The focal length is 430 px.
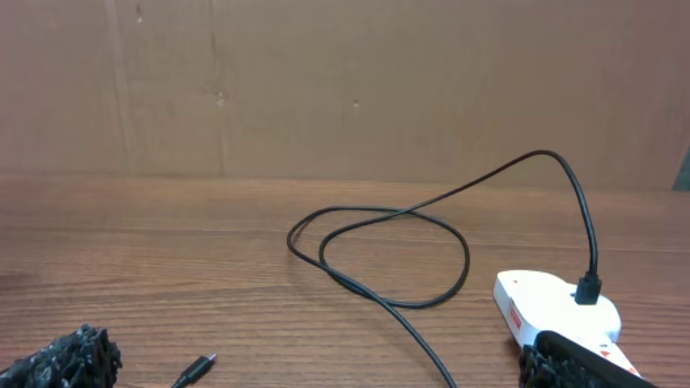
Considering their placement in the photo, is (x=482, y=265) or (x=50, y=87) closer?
(x=482, y=265)

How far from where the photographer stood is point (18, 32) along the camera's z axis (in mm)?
549

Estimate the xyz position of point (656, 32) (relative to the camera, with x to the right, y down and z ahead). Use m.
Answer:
(0.393, -0.205, 0.552)

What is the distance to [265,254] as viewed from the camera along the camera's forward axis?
450 mm

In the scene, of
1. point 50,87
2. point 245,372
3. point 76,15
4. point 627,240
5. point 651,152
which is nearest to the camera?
point 245,372

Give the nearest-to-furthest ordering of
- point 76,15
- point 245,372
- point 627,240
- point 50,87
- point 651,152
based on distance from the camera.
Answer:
point 245,372 → point 627,240 → point 76,15 → point 50,87 → point 651,152

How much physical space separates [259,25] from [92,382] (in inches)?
21.11

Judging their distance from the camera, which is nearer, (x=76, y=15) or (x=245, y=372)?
(x=245, y=372)

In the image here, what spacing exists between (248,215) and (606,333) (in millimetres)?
386

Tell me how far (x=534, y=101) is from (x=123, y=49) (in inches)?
22.20

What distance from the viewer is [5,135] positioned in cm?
60.9

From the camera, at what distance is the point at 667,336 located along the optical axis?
0.36 metres

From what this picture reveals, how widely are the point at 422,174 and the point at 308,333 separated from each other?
13.80 inches

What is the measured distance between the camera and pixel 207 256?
0.44 meters

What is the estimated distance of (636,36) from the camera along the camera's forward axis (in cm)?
55.4

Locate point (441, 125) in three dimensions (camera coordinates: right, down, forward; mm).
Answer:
(135, -97, 604)

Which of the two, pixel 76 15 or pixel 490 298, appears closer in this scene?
pixel 490 298

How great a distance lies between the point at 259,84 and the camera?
58.1 cm

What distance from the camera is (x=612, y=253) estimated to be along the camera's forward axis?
1.573ft

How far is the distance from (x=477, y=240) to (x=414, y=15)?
29.3 centimetres

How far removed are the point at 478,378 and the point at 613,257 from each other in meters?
0.26

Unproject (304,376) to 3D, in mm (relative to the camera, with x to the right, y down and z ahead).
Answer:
(-30, 134, 310)

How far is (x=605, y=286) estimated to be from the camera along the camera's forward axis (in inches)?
16.68
